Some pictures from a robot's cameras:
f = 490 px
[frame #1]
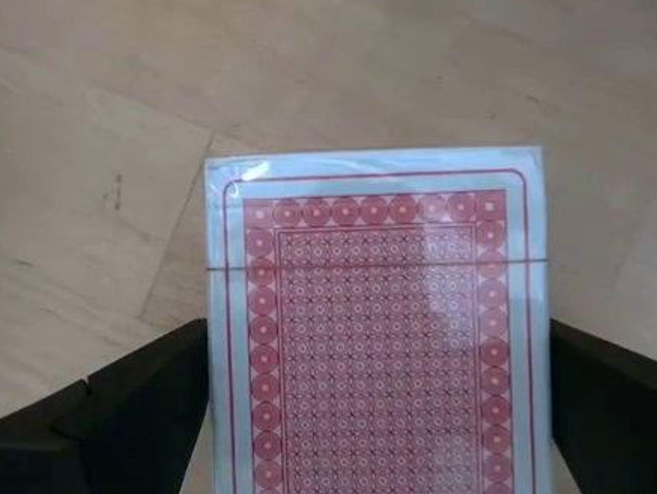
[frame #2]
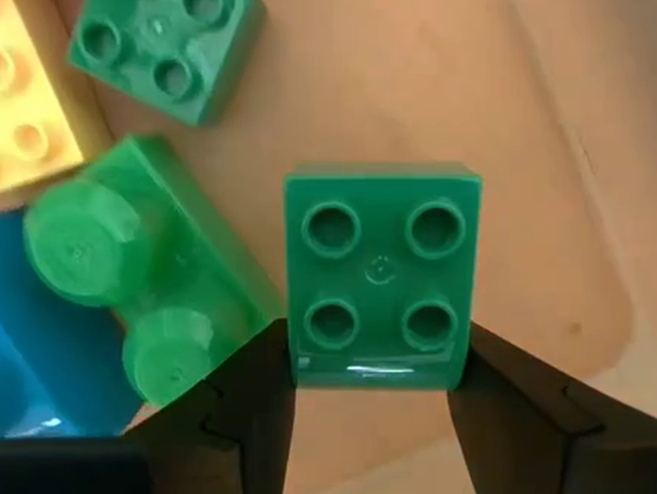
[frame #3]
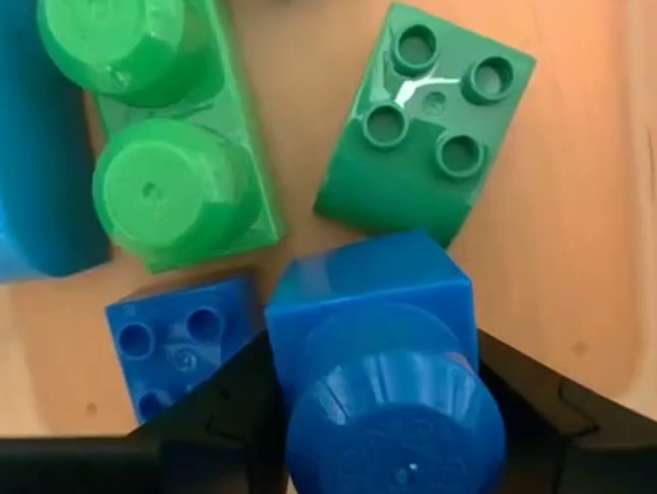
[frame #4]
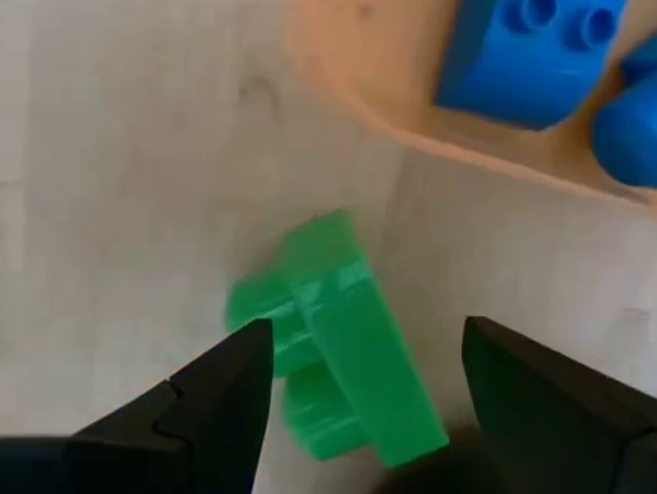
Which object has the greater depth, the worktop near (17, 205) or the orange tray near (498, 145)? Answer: orange tray
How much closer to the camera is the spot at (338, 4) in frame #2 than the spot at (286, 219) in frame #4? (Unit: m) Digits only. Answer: 0.02
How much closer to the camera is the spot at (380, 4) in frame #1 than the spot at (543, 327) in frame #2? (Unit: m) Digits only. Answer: 0.02
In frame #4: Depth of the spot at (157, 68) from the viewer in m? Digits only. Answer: 0.12
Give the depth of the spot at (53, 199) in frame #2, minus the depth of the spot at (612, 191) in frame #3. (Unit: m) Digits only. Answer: -0.03
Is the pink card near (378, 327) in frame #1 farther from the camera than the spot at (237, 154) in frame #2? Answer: no
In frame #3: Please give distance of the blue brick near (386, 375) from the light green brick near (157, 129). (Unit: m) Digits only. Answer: 0.06
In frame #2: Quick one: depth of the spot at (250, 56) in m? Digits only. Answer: 0.12
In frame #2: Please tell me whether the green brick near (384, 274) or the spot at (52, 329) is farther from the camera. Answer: spot at (52, 329)
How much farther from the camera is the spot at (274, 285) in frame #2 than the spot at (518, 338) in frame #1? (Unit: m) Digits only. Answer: 0.04
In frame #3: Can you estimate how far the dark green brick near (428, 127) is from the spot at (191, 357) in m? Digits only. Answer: 0.07
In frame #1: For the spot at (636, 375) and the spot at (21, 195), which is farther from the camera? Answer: spot at (21, 195)
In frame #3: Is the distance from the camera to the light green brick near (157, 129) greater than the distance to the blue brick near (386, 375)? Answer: yes
